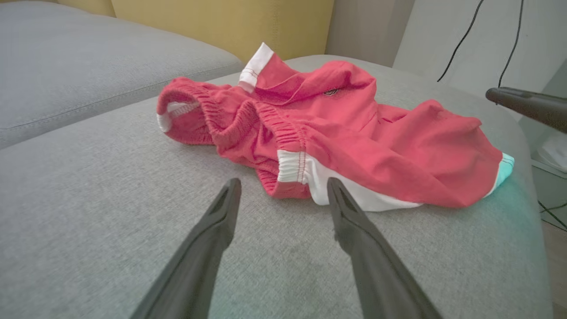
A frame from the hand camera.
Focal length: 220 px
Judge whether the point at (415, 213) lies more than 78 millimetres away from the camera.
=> yep
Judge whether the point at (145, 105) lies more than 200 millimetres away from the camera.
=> yep
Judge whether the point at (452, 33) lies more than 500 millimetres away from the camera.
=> yep
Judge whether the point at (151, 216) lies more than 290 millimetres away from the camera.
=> nope
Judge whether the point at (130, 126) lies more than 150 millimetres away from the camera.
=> yep
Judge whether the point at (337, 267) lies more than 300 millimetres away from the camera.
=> nope
